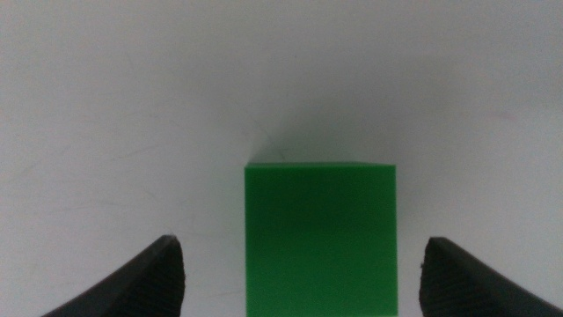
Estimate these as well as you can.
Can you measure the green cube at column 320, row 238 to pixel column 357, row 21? 101 millimeters or so.
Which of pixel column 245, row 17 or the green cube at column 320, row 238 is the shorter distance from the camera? It looks like the green cube at column 320, row 238 is nearer.
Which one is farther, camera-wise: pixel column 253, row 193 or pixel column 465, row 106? Pixel column 465, row 106, by depth.
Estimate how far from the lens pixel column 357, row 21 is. It's 175 millimeters away.
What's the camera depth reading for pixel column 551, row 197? 179 millimeters.
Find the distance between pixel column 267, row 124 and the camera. Looks like 172 millimeters.
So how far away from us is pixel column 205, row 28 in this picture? Somewhere near 171 millimeters.
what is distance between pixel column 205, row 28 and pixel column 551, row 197 That's roughly 171 millimeters.
